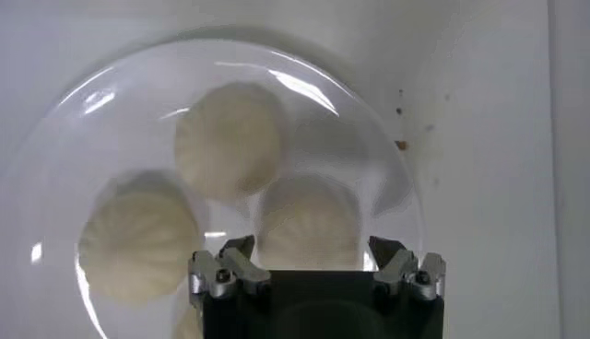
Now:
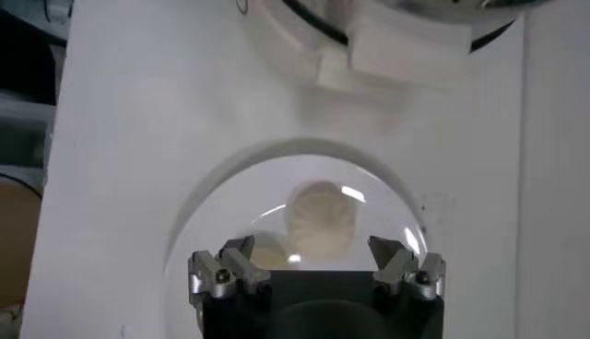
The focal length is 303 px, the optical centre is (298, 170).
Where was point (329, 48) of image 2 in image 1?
out of view
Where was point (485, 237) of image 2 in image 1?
[499, 146]
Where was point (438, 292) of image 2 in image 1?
on the gripper
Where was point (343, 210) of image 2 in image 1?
[266, 126]
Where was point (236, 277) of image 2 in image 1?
on the gripper
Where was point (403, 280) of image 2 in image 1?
on the gripper
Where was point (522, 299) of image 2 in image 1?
[565, 233]
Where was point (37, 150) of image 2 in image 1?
out of view
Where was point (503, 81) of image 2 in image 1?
out of view
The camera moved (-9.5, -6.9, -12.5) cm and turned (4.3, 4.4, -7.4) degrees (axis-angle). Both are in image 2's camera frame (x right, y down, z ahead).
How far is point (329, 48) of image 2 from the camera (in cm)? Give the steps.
Match in image 1: out of view, so can't triangulate
Depth by eye ≈ 23.3 cm
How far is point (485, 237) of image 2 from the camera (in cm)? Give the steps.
Match in image 1: (499, 146)
Lens distortion: small
Without the rotation = (499, 146) rotated by (-4.3, -4.4, 7.4) degrees = (467, 193)
Disparity in y = 193 − 237 = -44 px
Pixels from centre = 193 − 170 = 23 px
Depth = (focal length × move down − pixels from centre × move ahead) ÷ disparity = (303 × (-6.9) − 23 × (-12.5)) ÷ (-44) = (-2090.7 − (-287.5)) ÷ (-44) = -1803.2 ÷ (-44) = 41.0 cm
